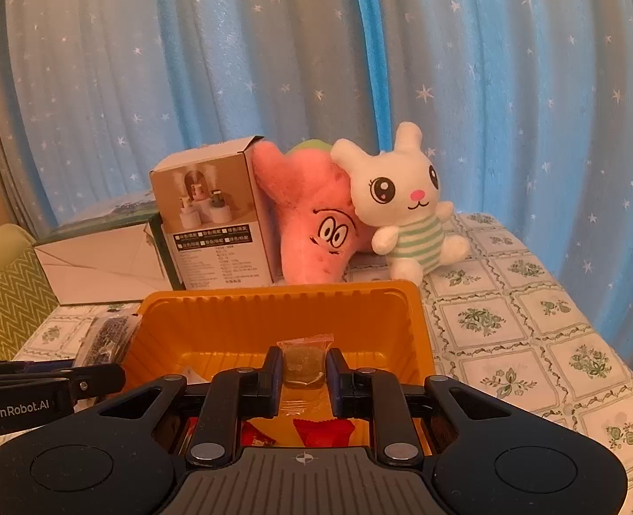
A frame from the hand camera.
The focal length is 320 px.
[INFO] lens-to-pixel (515, 269) distance: 15.3 inches
[INFO] line length the small green sweet at (303, 360) to pixel (504, 292): 12.9 inches
[INFO] estimated depth of pixel (370, 57): 18.6 inches
[INFO] depth to the small green sweet at (303, 360): 5.0 inches
[INFO] closer to viewer pixel (522, 377) vs pixel (519, 310): pixel (522, 377)
[INFO] viewer distance to pixel (504, 292): 14.0 inches
